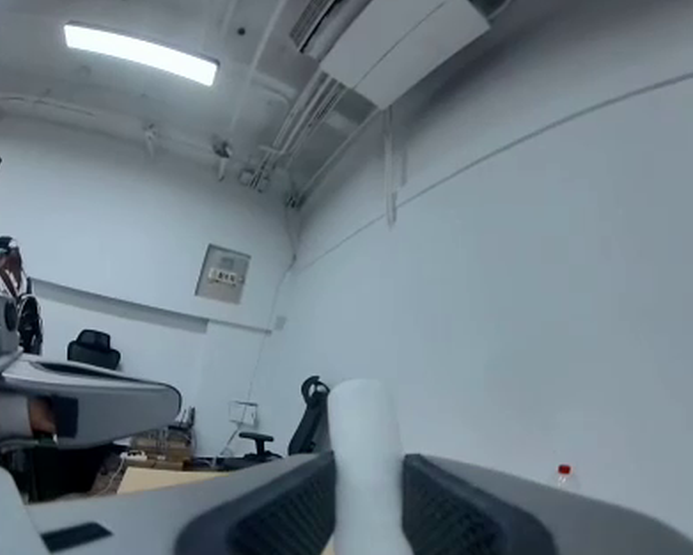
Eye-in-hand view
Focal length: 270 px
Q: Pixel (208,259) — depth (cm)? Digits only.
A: 276.8
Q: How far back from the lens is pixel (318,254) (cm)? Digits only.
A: 253.8
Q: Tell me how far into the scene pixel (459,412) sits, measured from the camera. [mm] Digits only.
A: 831
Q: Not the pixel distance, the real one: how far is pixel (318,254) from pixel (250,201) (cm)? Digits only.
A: 127.0
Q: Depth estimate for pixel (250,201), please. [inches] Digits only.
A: 123.7
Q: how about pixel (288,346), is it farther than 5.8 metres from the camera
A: No.
